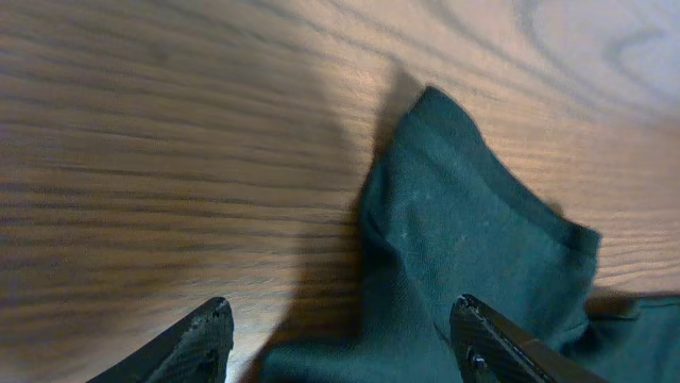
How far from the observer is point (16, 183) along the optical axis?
0.309ft

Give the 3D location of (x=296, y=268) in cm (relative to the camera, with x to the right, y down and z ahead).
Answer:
(-1.7, 2.9, 13.1)

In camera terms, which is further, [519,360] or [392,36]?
[392,36]

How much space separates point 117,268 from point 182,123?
5.0 centimetres

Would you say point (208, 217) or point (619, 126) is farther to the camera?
point (619, 126)

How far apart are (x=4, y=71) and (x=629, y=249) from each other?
1.162ft

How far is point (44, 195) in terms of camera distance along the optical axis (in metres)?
0.097

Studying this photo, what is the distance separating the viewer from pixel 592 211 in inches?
9.16

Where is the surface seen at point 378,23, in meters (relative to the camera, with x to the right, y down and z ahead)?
(0.016, -0.077, 0.157)

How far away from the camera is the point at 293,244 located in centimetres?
13.1

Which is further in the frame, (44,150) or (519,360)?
(44,150)

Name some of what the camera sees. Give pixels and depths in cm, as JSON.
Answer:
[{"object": "shirt", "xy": [466, 245], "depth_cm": 17.2}]

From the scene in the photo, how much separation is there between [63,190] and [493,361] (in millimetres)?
121

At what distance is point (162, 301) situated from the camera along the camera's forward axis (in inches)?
4.30

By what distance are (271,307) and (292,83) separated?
3.36 inches

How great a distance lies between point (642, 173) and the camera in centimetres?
27.1

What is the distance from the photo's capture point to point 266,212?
12.7 centimetres

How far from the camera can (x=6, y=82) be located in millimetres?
95
